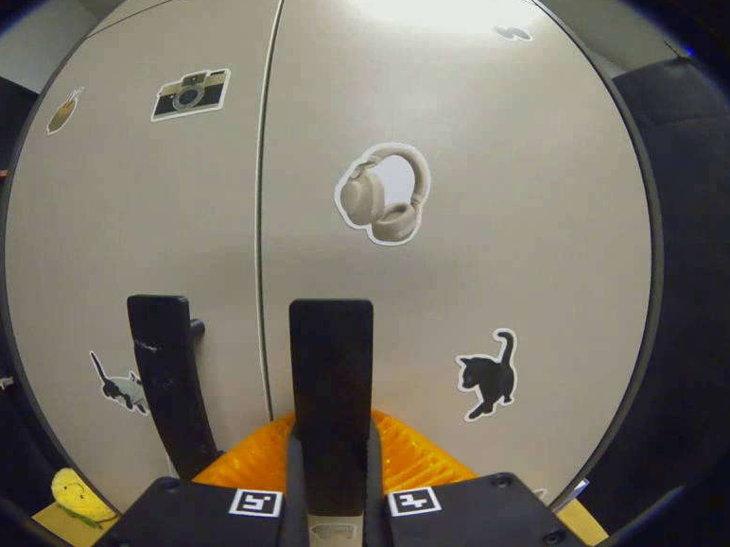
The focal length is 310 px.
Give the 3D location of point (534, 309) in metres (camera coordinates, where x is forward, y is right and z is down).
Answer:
(0.144, 0.092, 0.021)

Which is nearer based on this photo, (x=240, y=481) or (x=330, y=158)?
(x=240, y=481)

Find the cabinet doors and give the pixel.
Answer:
(444, 116)

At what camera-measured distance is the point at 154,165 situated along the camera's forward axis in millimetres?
129

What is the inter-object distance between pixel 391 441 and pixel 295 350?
0.057 m

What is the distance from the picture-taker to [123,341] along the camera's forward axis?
133mm

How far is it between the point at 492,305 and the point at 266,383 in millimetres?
122

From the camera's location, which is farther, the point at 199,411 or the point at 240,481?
the point at 199,411

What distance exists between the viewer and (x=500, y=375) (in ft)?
0.477

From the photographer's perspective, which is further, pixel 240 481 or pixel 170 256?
pixel 170 256

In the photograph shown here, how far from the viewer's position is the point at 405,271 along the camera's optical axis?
0.458 feet

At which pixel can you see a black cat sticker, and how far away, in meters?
(487, 376), 0.145 meters

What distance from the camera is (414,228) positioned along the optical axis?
0.455 feet

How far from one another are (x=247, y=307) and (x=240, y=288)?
0.011 m

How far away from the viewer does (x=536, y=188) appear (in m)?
0.141

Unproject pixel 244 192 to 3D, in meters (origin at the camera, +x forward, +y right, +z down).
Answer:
(0.133, -0.058, -0.045)

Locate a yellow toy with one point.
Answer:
[74, 494]

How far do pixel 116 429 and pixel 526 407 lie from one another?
27.8cm

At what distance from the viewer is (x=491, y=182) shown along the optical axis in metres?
0.139

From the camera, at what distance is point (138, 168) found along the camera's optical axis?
12.8 centimetres
